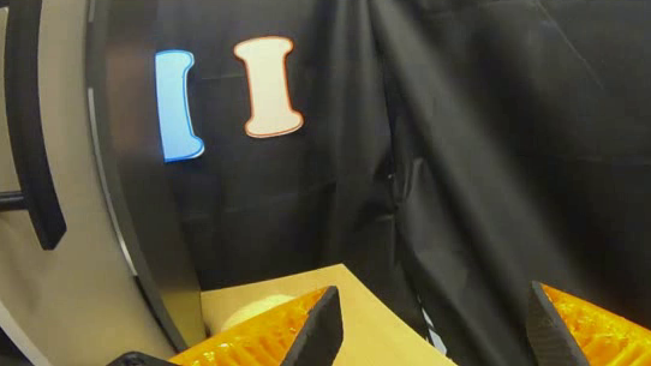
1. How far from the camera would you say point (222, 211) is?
38.5 inches from the camera.
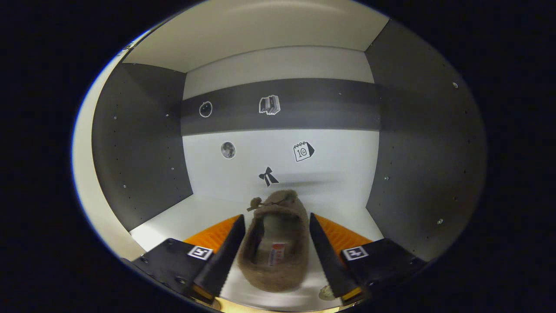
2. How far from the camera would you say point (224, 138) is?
11.8 inches from the camera.
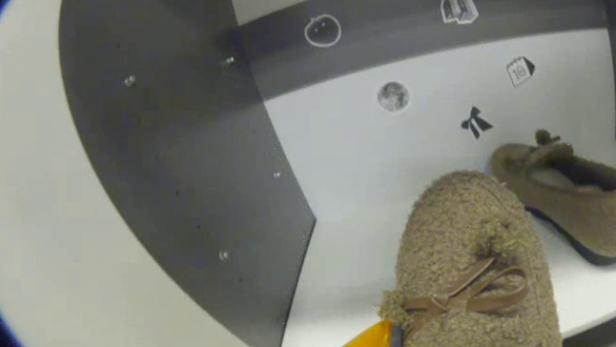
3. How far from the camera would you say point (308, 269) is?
14.3 inches from the camera.
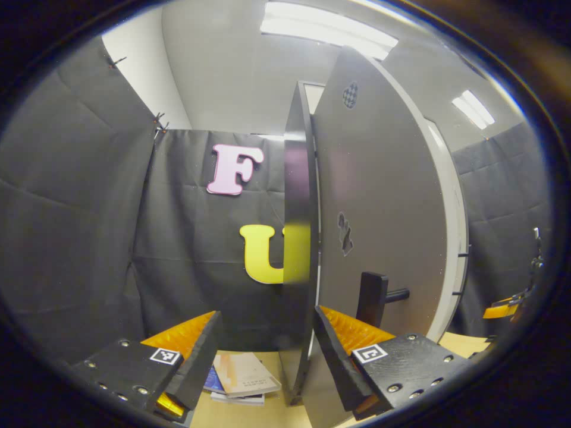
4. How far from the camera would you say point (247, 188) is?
37.5 inches from the camera.
